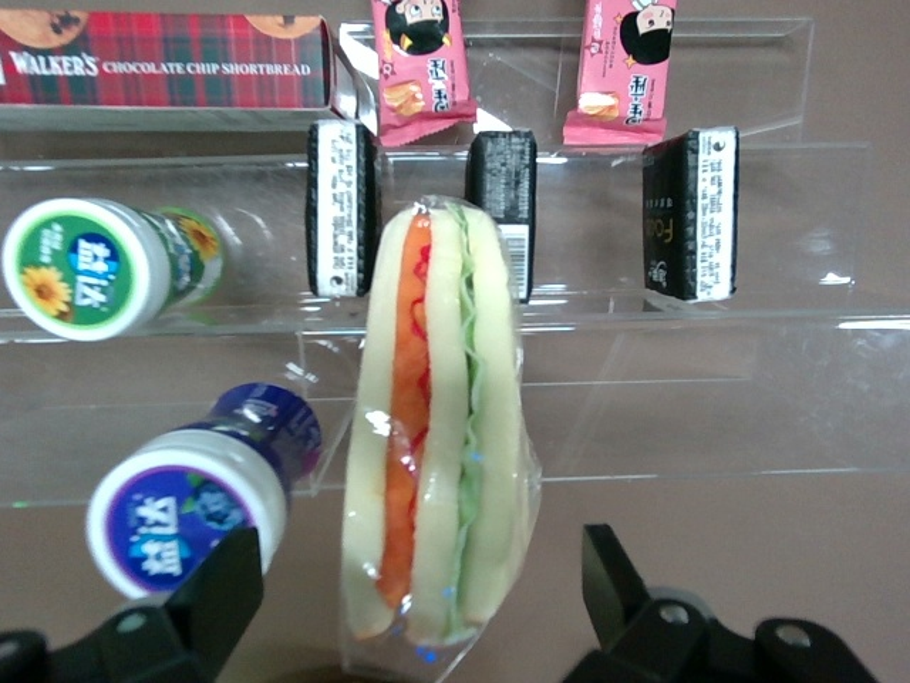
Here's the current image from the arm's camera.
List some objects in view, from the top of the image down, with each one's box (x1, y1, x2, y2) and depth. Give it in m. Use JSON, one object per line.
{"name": "pink snack packet", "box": [563, 0, 677, 145], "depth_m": 0.298}
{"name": "pink snack packet", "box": [371, 0, 476, 147], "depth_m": 0.291}
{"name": "red plaid cookie box", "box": [0, 10, 370, 129], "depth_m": 0.246}
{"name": "clear acrylic display stand", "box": [0, 20, 910, 505], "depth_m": 0.390}
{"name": "small black box", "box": [306, 121, 380, 297], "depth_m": 0.233}
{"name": "small black box", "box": [643, 127, 739, 302], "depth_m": 0.235}
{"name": "small black box", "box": [465, 131, 537, 303], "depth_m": 0.232}
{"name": "wrapped hot dog sandwich", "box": [343, 198, 540, 680], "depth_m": 0.161}

